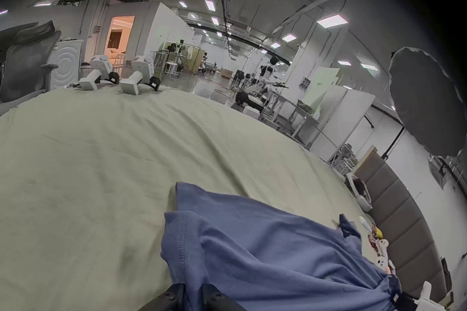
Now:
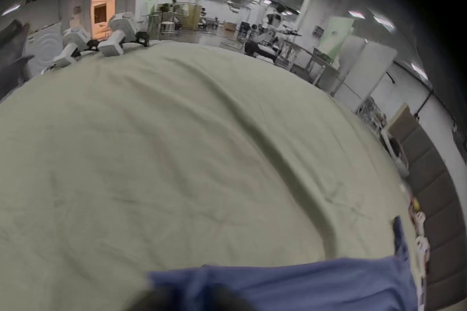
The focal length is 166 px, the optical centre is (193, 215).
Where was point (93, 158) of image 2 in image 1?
[130, 172]
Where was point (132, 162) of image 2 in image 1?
[156, 180]
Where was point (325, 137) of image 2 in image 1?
[284, 180]
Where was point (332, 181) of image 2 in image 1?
[283, 208]
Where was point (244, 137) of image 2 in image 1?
[223, 177]
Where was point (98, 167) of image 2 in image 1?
[134, 178]
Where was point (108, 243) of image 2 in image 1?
[142, 220]
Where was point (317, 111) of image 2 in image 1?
[282, 160]
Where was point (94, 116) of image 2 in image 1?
[126, 144]
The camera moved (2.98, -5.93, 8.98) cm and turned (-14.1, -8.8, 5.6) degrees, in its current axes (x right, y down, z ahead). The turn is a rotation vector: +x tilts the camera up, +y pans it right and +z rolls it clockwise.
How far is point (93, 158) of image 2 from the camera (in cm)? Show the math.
Same point in image 1: (130, 172)
Lens distortion: too large to triangulate
Depth by eye ≈ 14.1 cm
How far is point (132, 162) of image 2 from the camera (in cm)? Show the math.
Same point in image 1: (156, 180)
Lens distortion: small
With the camera's turn undone = (156, 180) rotated by (14.1, 8.8, -5.6) degrees = (175, 138)
Disparity in x = 175 − 132 = 43 px
Pixels from centre = 175 − 193 = -18 px
Depth = (focal length × move right − pixels from centre × move ahead) / disparity = (166 × 2.98 − (-18) × 8.98) / 43 = (494.68 − (-161.64)) / 43 = 656.32 / 43 = 15.3 cm
